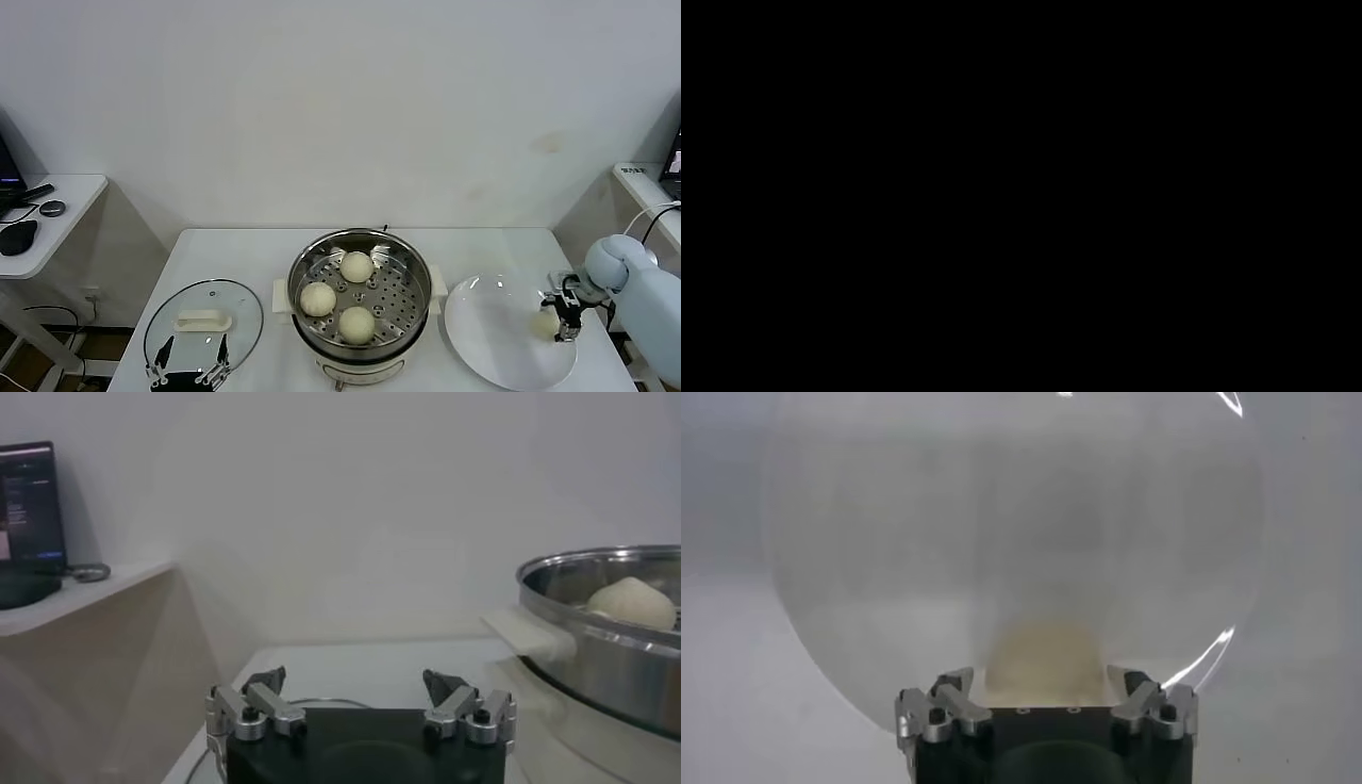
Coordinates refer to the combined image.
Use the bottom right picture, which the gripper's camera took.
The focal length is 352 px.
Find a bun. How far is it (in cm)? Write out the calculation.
Position in the image: (1043, 648)
Edge pixels: (987, 665), (1102, 663)
Span in pixels = √((1102 - 987)² + (665 - 663)²) = 115 px
Physical span ≈ 7.9 cm
Distance = focal length × physical span / span in pixels = 352 × 7.9 / 115 = 24.2 cm
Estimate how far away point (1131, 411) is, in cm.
23.0
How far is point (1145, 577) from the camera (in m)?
0.244
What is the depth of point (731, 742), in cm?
22.2
